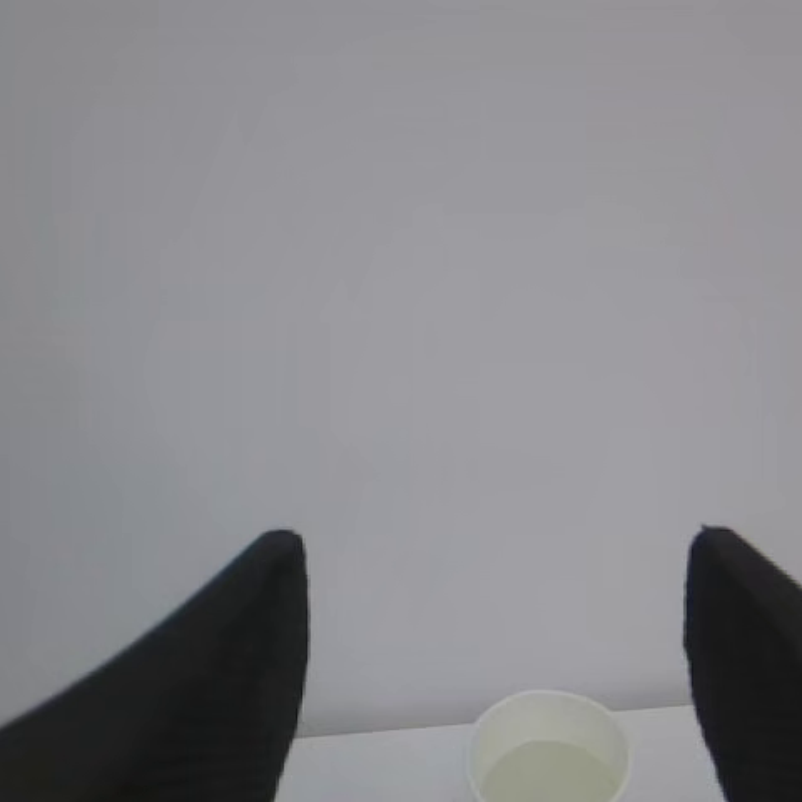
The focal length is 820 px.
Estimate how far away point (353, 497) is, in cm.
52.9
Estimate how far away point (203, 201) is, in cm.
45.7
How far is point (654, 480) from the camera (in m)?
0.54
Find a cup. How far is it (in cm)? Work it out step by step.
Pixel: (543, 744)
Edge pixels: (468, 746), (629, 746)
Size in pixels = 629 − 468 = 161 px
Real size ≈ 7.7 cm
Depth = focal length × real size / size in pixels = 820 × 7.7 / 161 = 39.2 cm
